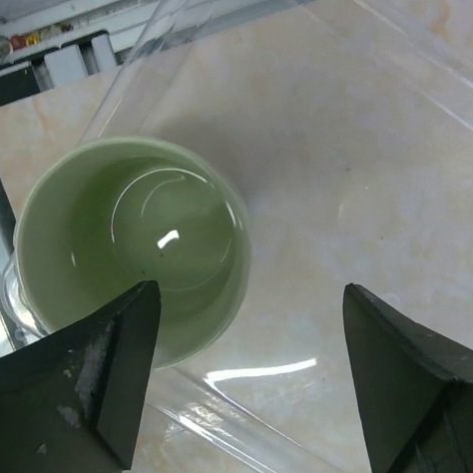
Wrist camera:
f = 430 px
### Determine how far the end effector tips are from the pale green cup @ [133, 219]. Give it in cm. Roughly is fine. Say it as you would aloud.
Eleven centimetres

